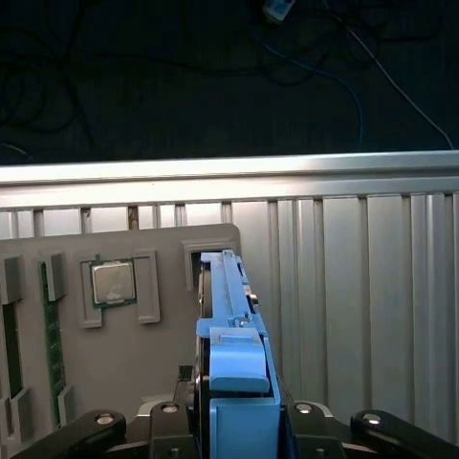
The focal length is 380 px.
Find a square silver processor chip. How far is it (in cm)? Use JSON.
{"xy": [113, 284], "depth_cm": 31.0}
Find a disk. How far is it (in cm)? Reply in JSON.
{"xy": [229, 295], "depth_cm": 17.0}
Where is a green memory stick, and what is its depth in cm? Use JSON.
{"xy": [53, 330], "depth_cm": 30.1}
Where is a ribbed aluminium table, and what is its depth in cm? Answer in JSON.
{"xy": [381, 286], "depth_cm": 33.6}
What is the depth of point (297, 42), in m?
1.168
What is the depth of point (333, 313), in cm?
33.4
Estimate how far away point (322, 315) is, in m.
0.335
